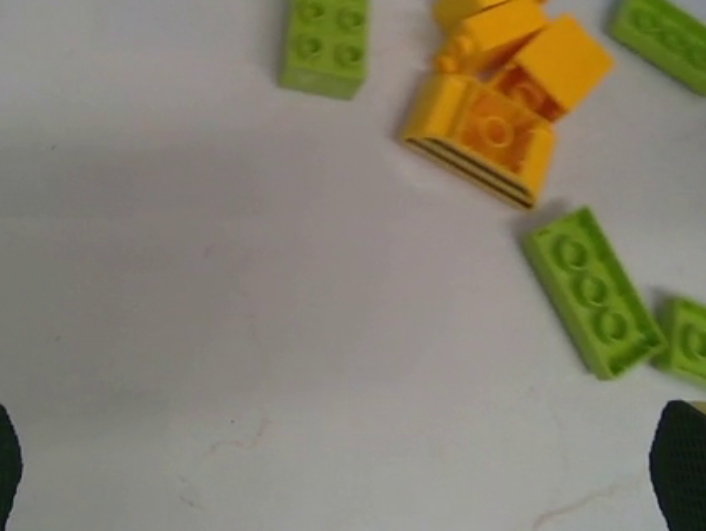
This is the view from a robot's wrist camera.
To keep a tool well away from the lime green lego at (327,46), on which side of the green brick at (606,317) should it wait, left or right in the image? Answer: Right
Turn the picture upside down. Is the green brick at (606,317) now to the left or right of the lime green lego at (327,46)? Answer: Left
With pixel rows counted downward from the top edge, which has the smaller row number, the green brick at (606,317) or the lime green lego at (327,46)? Answer: The lime green lego
